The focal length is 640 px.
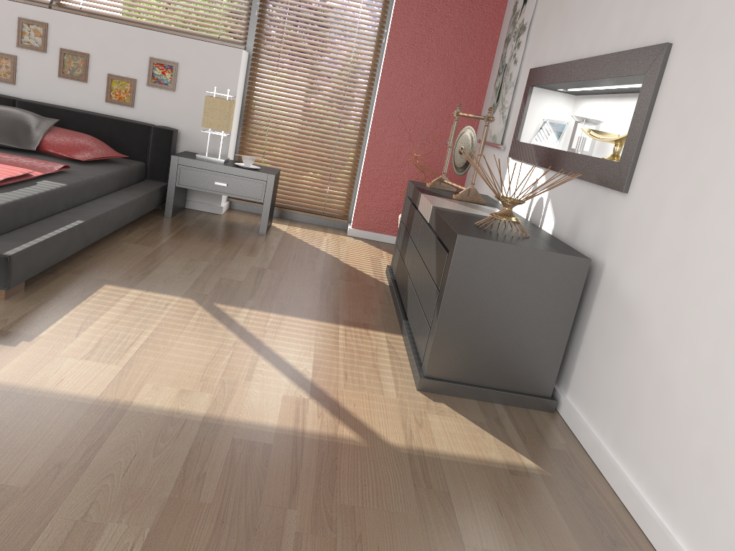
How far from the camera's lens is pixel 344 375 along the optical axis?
239cm

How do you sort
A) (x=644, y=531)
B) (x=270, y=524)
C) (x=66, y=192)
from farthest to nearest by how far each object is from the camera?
1. (x=66, y=192)
2. (x=644, y=531)
3. (x=270, y=524)

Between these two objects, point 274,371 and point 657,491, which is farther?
point 274,371

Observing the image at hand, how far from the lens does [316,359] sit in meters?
2.48

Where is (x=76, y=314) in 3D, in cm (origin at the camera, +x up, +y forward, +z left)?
(-15, 244, 112)

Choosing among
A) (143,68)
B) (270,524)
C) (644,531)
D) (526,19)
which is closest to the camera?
(270,524)

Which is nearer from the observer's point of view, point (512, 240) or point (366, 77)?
point (512, 240)

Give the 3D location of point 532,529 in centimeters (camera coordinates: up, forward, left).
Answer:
(-67, 167, -43)

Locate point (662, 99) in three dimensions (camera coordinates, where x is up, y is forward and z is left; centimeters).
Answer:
(59, 213, -98)

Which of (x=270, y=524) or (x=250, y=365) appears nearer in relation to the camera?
(x=270, y=524)

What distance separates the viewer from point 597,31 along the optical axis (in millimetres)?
2796

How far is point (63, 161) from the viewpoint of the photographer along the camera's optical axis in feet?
12.7

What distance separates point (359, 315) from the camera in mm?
3115

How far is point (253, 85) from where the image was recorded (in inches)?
191

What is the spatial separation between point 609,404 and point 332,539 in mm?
1100

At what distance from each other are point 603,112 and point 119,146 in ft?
10.5

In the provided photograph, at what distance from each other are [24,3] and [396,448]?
4482 millimetres

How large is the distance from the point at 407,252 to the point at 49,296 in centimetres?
173

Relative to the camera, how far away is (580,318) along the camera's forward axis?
2449 mm

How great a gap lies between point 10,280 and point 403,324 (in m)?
1.63

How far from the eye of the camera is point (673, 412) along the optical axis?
5.75ft

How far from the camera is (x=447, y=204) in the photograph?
3.02 metres

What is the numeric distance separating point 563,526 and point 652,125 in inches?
52.7
